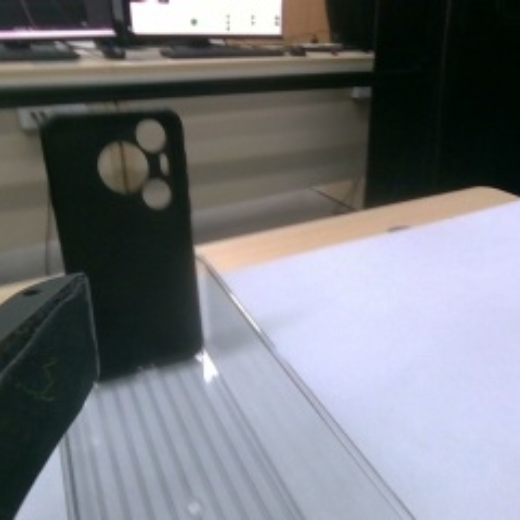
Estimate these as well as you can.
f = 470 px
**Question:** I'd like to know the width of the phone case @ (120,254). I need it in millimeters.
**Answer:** ~78 mm.

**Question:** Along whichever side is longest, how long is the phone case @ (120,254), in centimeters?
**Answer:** ~16.7 cm.

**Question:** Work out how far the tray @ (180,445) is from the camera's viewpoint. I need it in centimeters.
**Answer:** ~26.4 cm.

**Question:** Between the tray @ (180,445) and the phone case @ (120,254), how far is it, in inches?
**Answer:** ~4.7 in.

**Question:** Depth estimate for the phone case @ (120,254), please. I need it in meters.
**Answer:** ~0.289 m.

